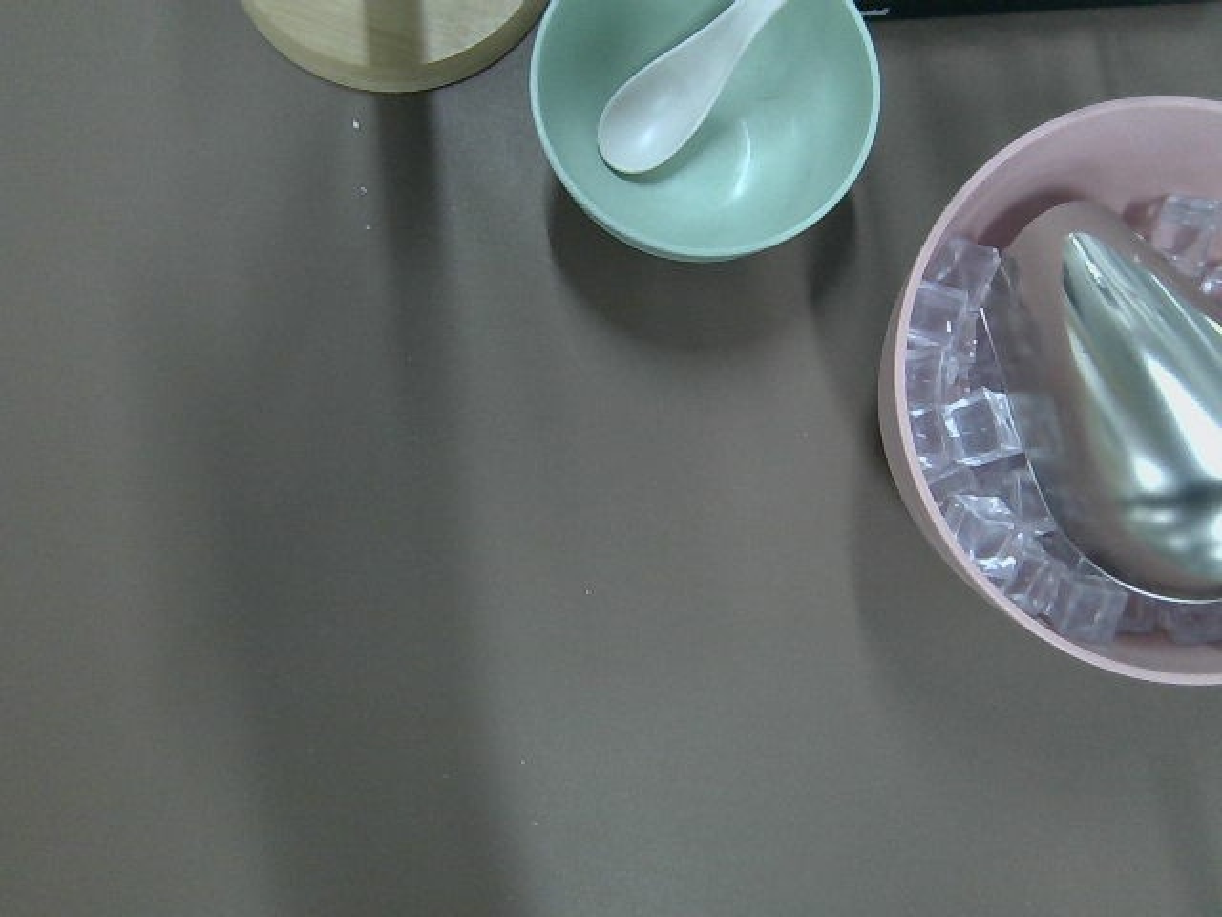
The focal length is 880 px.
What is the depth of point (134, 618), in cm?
36.4
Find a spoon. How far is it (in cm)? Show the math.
Position in the image: (655, 113)
Opposite edges: (666, 52), (715, 100)
Size in pixels = √((715 − 666)² + (100 − 52)²) = 69 px
Real size ≈ 2.9 cm
Distance from the camera = focal length × real size ÷ size in pixels = 880 × 2.9 ÷ 69 = 37.0 cm
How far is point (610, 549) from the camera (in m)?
0.374
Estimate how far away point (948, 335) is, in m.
0.334
